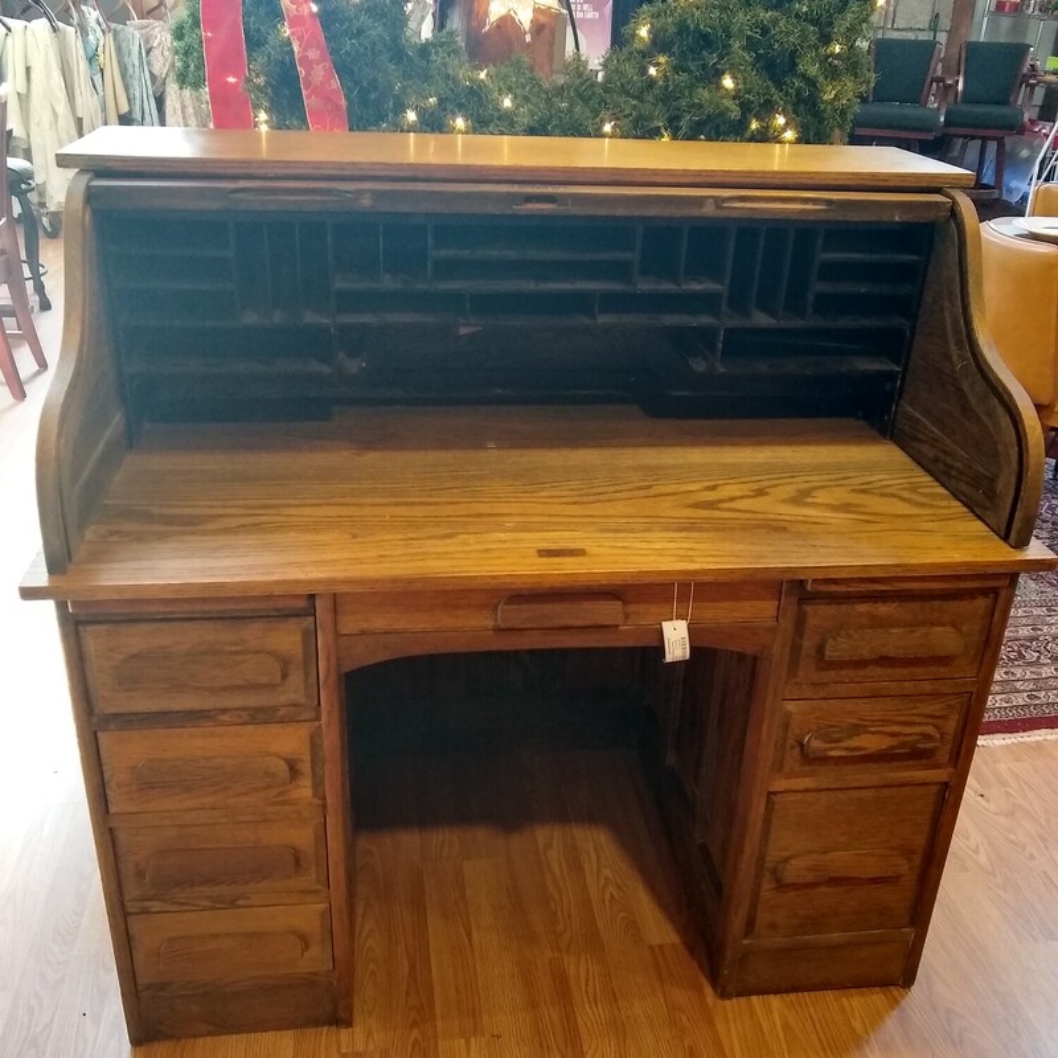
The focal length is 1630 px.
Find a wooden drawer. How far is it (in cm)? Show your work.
Location: (552, 610)
Endpoints: (337, 614), (778, 602)
Size in pixels = √((778 − 337)² + (614 − 602)²) = 441 px
Actual size ≈ 62.6 cm
Depth = focal length × actual size ÷ size in pixels = 1630 × 62.6 ÷ 441 = 231.4 cm
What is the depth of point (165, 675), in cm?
229.7
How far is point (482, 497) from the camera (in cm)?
243.7
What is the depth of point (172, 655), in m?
2.287
